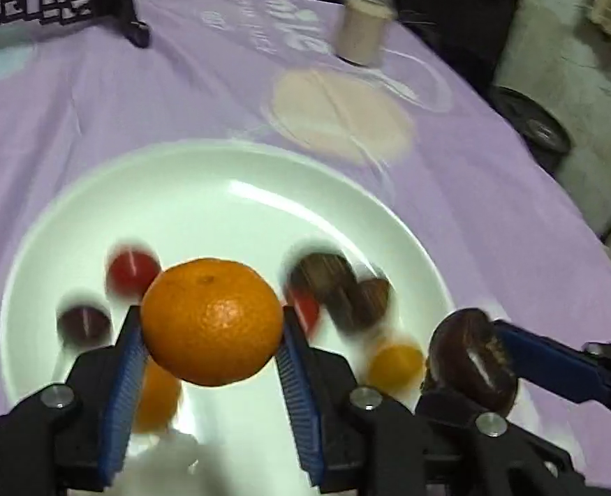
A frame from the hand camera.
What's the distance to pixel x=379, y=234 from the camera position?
From where the picture was taken, pixel x=379, y=234 is about 11.6 inches away.
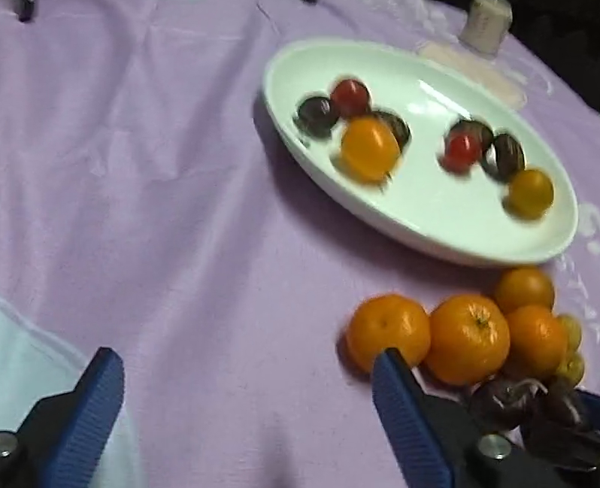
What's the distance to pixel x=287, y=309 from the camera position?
From where the picture was taken, pixel x=287, y=309 is about 8.5 inches away.
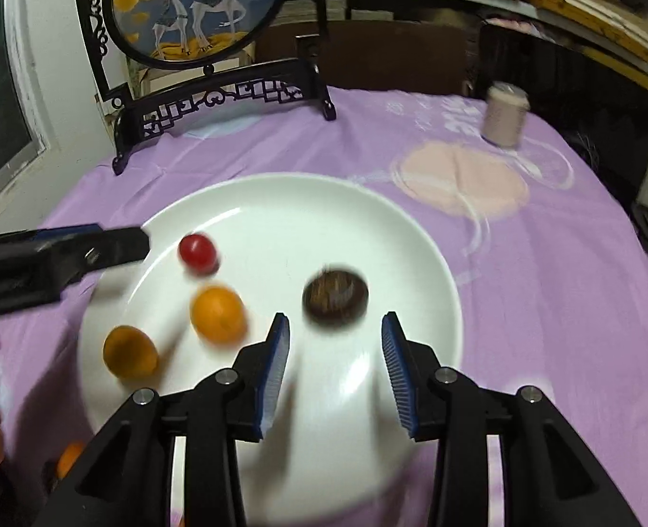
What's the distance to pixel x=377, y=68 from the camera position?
From where the picture was taken, pixel x=377, y=68 is about 35.3 inches away.
